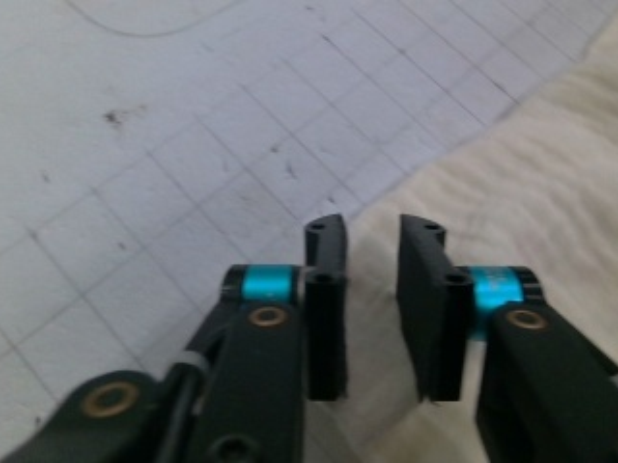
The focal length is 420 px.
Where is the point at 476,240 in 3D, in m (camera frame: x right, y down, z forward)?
(0.047, 0.002, 0.116)

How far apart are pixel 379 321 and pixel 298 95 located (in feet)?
0.282

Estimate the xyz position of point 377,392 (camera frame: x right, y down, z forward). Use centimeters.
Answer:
(1.6, 3.8, 9.8)

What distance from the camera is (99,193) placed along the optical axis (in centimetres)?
12.8

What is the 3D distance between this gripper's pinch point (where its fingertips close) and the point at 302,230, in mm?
26

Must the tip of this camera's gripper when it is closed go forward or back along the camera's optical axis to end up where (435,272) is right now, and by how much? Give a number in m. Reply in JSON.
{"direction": "back", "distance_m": 0.035}

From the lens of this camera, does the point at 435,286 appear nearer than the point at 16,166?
Yes

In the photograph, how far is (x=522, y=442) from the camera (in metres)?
0.063

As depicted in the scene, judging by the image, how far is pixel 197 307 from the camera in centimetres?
12.0

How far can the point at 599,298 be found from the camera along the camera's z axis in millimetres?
116

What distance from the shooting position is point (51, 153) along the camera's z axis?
131 mm

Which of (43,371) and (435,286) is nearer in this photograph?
(435,286)

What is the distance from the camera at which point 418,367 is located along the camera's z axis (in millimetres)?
86

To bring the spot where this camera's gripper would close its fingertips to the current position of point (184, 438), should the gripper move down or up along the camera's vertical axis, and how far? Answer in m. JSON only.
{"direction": "down", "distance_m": 0.019}

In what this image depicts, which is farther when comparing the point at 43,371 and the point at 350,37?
the point at 350,37

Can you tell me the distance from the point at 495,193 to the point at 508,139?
33mm

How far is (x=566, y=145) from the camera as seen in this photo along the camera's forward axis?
0.472 ft

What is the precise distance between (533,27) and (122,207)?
0.179 meters

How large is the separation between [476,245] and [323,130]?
0.211 ft

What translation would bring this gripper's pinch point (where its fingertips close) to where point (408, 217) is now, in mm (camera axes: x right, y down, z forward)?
(8, -11, -13)

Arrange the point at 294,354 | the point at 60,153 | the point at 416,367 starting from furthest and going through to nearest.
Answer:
the point at 60,153 → the point at 416,367 → the point at 294,354

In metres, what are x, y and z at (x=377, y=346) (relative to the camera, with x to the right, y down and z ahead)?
(0.017, 0.028, 0.101)

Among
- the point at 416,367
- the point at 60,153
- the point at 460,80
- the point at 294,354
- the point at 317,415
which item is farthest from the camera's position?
the point at 460,80

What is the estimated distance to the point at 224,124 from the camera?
5.56 inches

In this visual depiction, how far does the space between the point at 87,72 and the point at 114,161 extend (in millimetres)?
35

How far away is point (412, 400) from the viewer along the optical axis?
9.6 centimetres

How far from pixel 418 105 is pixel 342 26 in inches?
1.73
